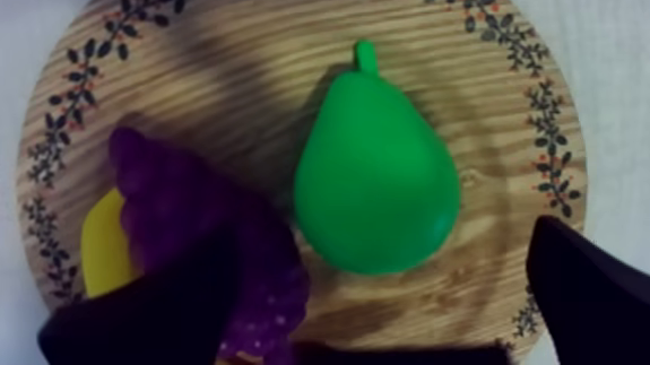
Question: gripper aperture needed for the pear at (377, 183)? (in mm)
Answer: ~67 millimetres

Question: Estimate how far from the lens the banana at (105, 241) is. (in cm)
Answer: ~17.4 centimetres

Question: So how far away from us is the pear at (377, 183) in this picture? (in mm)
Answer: ~165 millimetres

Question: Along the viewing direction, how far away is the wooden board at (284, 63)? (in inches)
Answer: ~7.8 inches

